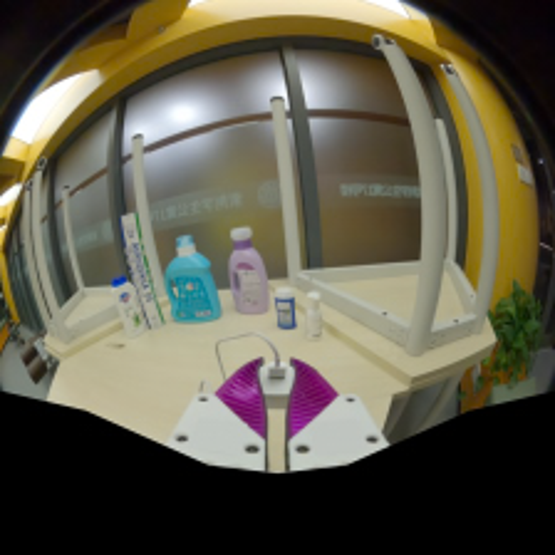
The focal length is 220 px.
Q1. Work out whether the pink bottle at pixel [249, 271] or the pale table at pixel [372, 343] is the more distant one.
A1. the pink bottle

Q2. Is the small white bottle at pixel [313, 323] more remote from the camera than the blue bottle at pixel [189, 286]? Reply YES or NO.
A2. NO

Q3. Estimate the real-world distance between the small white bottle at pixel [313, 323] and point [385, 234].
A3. ~0.670m

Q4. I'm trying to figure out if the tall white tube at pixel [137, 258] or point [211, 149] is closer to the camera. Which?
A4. the tall white tube at pixel [137, 258]

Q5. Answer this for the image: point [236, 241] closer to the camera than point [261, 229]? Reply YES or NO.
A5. YES

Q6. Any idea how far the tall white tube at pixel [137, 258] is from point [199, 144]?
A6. ~0.613m

